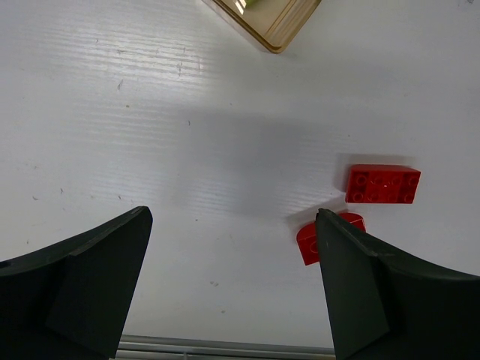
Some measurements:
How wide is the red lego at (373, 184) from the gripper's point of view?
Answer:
34 millimeters
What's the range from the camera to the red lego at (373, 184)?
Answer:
258 millimeters
